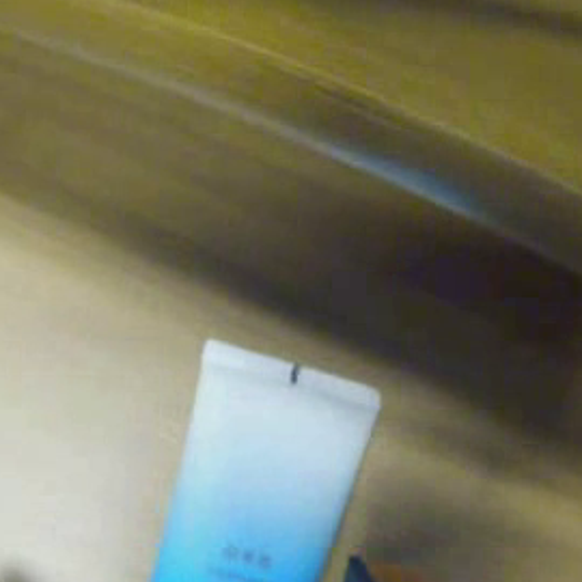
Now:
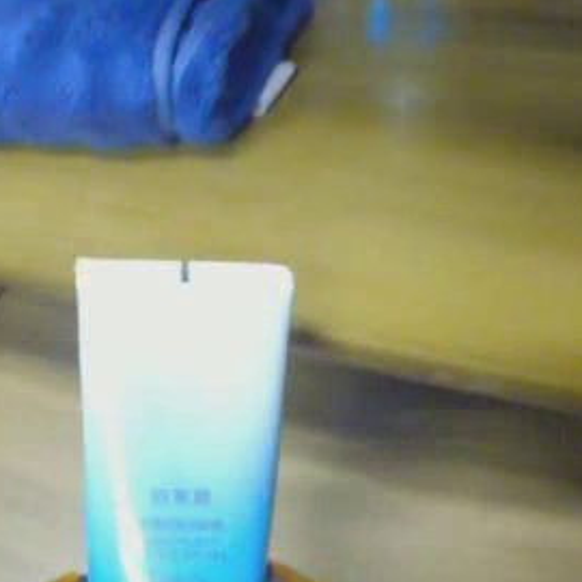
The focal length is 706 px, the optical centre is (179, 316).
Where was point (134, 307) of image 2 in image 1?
moved
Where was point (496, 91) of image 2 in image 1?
out of view
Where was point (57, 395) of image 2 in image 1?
out of view
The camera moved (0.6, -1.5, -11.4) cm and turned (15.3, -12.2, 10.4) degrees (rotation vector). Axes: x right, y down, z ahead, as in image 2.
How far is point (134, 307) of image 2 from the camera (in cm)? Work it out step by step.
In image 1: it moved, so can't triangulate
Depth ≈ 11.3 cm
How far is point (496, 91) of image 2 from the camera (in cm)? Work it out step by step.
In image 1: out of view, so can't triangulate
Depth ≈ 24.5 cm
